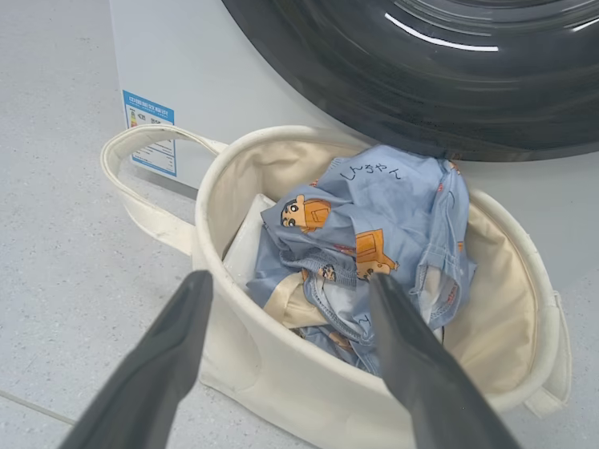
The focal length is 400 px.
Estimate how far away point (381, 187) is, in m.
0.349
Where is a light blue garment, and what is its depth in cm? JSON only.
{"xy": [360, 224], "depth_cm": 30.9}
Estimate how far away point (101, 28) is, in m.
0.860
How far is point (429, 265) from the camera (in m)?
0.321
